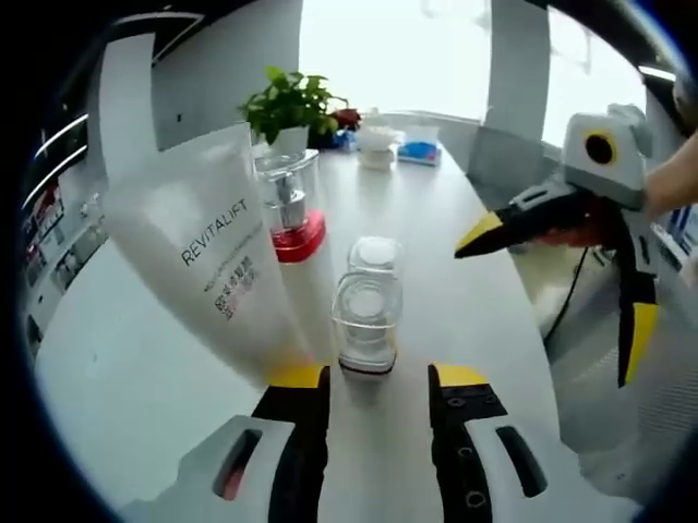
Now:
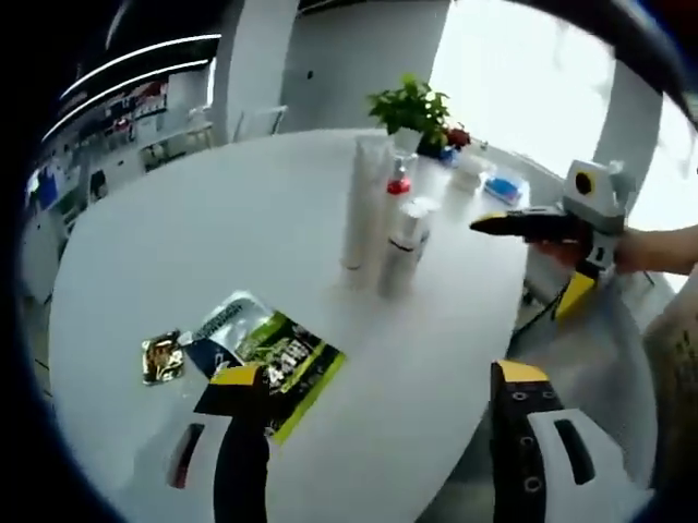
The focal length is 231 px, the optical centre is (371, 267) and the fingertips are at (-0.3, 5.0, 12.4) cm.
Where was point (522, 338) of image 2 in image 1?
[556, 334]
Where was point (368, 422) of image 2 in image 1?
out of view
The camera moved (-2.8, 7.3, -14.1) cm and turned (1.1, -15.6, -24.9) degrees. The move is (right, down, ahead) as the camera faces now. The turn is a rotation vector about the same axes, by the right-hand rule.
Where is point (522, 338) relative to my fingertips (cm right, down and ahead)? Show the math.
Match in image 1: (556, 334)
Lens distortion: too large to triangulate
Estimated depth: about 26.7 cm
Right of the camera: about 21.6 cm
Down from the camera: about 10.1 cm
From the fingertips = (right, down, depth) - fingertips = (21.6, 10.1, 26.7) - (-0.3, 5.0, 12.4) = (21.9, 5.1, 14.3) cm
Between the fingers? no
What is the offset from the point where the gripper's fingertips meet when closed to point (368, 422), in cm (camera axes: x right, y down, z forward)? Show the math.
Match in image 1: out of view, so can't triangulate
Estimated depth: about 18.1 cm
Right of the camera: about -0.3 cm
Down from the camera: about 14.5 cm
From the fingertips = (right, down, depth) - fingertips = (-0.3, 14.5, 18.1) - (-0.3, 5.0, 12.4) = (0.0, 9.5, 5.7) cm
Between the fingers? no
